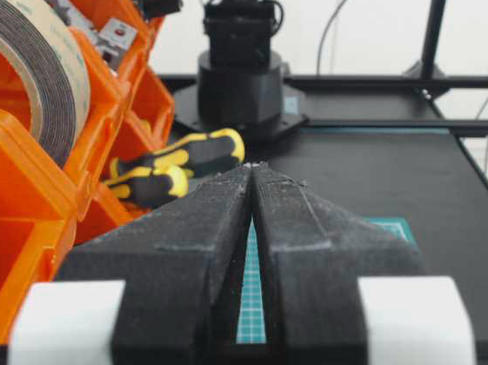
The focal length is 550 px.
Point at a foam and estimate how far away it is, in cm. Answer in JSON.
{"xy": [42, 70], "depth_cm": 23.8}
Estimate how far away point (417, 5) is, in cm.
198.0
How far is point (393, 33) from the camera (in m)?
2.029
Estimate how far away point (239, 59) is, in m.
0.781
